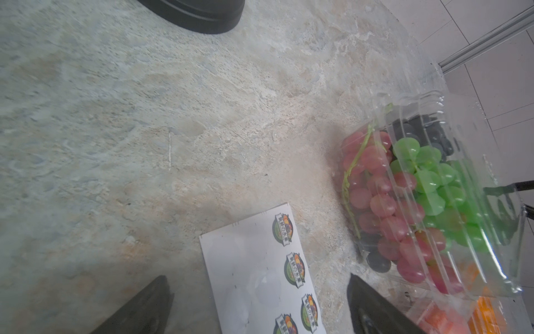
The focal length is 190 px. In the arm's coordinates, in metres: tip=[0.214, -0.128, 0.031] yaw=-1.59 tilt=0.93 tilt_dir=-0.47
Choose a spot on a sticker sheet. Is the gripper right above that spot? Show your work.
Sticker sheet: at (240, 260)
Where the gripper would land: (238, 274)
Offset right in the picture ≈ 0.001 m
Offset up in the picture ≈ 0.007 m
Picture right, in the arm's axes = (cos(yaw), sin(yaw)) = (cos(-1.59), sin(-1.59)) = (-0.019, -1.000)
Picture up, in the arm's axes = (-sin(yaw), cos(yaw)) = (1.000, -0.019)
Move = offset right × picture right + offset up × picture up = 0.001 × (-0.019, -1.000) + 0.007 × (1.000, -0.019) = (0.007, -0.001) m
Goal = tip + move = (0.214, -0.128) + (0.007, -0.001) = (0.221, -0.129) m
Length of the move = √(0.007² + (-0.001)²) = 0.007 m
Lined up (within 0.02 m)? 0.007 < 0.02, so yes
